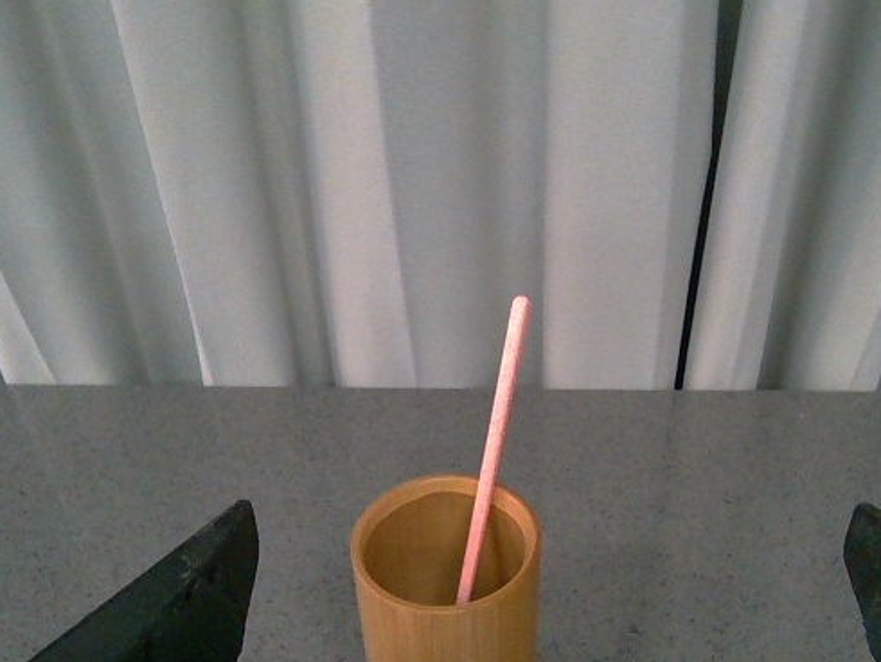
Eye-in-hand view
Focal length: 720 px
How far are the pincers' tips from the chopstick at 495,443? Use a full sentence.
Measured at the fingertips, my distance to the chopstick at 495,443 is 22.4 cm.
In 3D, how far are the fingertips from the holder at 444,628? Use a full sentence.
The Euclidean distance from the gripper fingertips to the holder at 444,628 is 19.6 cm.
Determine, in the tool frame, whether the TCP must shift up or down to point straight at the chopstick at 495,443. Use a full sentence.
In gripper coordinates, pointing straight at the chopstick at 495,443 requires the gripper to move down.
